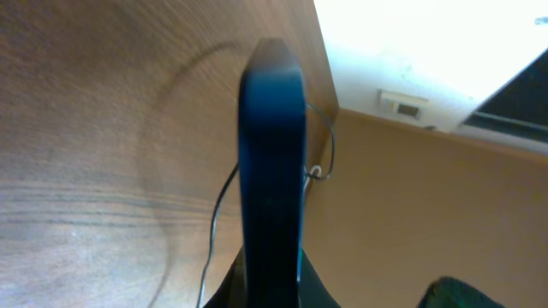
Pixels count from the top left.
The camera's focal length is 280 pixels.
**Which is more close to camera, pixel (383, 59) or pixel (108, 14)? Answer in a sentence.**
It's pixel (108, 14).

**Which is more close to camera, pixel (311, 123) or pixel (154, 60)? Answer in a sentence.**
It's pixel (154, 60).

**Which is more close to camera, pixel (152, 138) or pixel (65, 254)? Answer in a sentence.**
It's pixel (65, 254).

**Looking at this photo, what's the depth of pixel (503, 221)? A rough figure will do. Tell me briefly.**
Estimated at 830 millimetres.

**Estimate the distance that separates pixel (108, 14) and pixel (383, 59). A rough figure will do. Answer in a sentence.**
That's roughly 555 millimetres.

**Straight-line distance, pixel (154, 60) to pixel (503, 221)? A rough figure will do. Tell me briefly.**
About 1030 millimetres apart.

